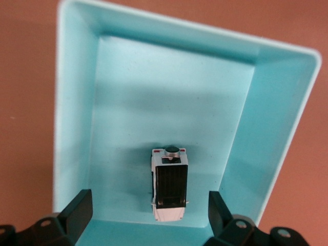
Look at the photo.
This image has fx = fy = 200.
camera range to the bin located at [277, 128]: 22.7 cm
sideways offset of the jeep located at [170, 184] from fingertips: right by 1.9 cm
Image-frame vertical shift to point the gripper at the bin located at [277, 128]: up
